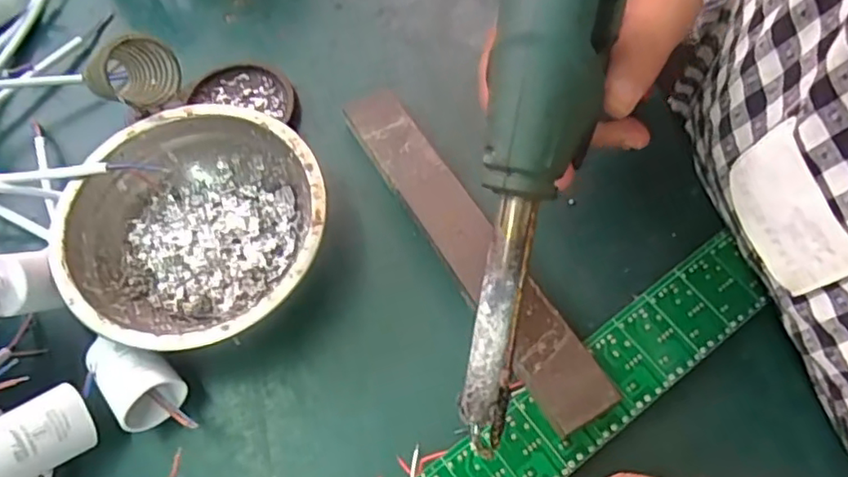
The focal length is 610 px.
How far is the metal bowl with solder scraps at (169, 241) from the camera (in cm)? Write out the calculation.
Endpoints: (51, 227), (324, 227)
True size ≈ 13.8 cm
Apparent size = 324 - 51 = 273 px
Depth = focal length × true size / apparent size = 610 × 13.8 / 273 = 30.8 cm
